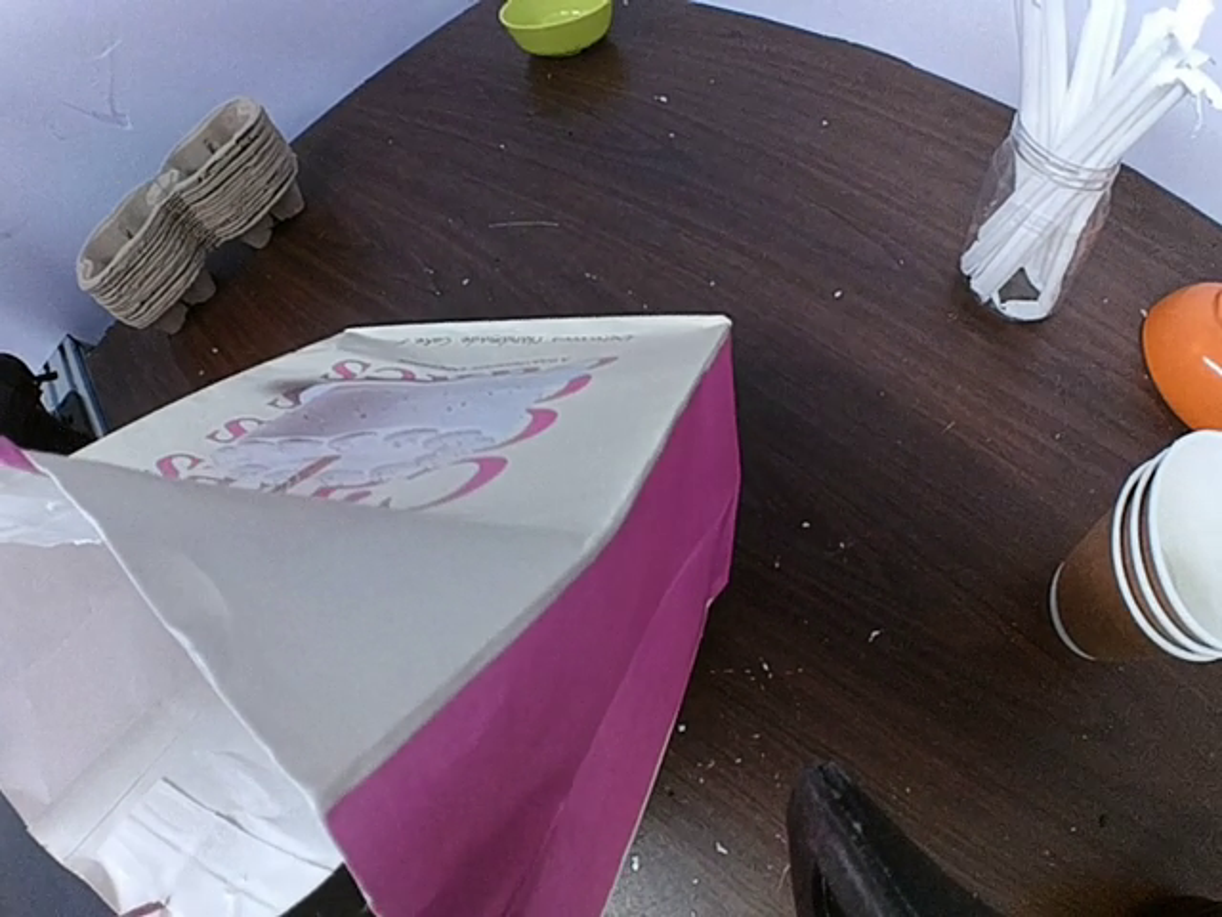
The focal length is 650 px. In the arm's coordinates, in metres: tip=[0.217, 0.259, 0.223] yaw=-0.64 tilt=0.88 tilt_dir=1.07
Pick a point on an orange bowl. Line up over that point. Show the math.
Orange bowl: pixel (1180, 335)
Spot straight below the gripper: (707, 768)
Offset right in the image: about 0.319 m
Offset up in the image: about 0.196 m
Image right, in the arm's axes = (cos(yaw), sin(yaw)) = (cos(-0.64), sin(-0.64)) = (0.802, -0.597)
Image up, in the arm's axes = (-sin(yaw), cos(yaw)) = (0.597, 0.802)
Move = offset right * image right + offset up * image up = 0.319 * (0.802, -0.597) + 0.196 * (0.597, 0.802) = (0.373, -0.033) m
New position = tip + move = (0.217, 0.259) + (0.373, -0.033) = (0.590, 0.226) m
Distance to move = sqrt(0.373^2 + (-0.033)^2) = 0.374 m
Lined up to begin with (within 0.02 m)? 0.374 >= 0.02, so no
